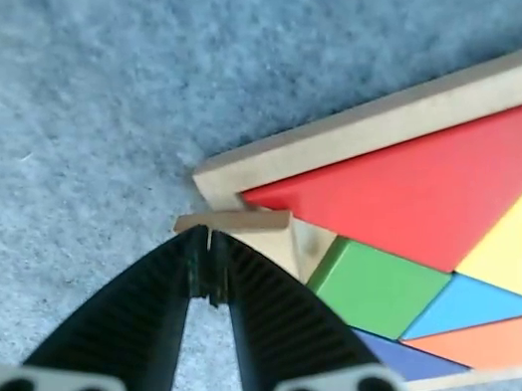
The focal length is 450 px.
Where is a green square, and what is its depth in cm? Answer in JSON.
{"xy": [377, 290], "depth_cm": 14.4}
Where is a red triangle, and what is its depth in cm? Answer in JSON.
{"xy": [421, 198], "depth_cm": 12.4}
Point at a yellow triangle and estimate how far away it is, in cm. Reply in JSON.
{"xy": [510, 260], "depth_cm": 13.2}
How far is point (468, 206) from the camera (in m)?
0.124
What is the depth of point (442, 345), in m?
0.155
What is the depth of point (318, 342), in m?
0.085
